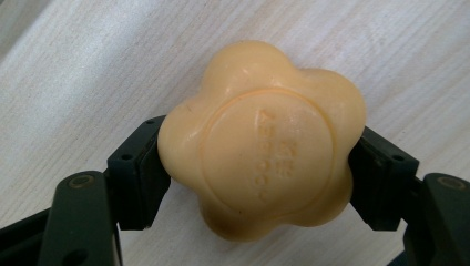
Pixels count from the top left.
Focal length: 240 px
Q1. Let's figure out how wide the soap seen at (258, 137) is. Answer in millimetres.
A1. 64 millimetres

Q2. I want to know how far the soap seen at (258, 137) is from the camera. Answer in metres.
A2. 0.068 metres

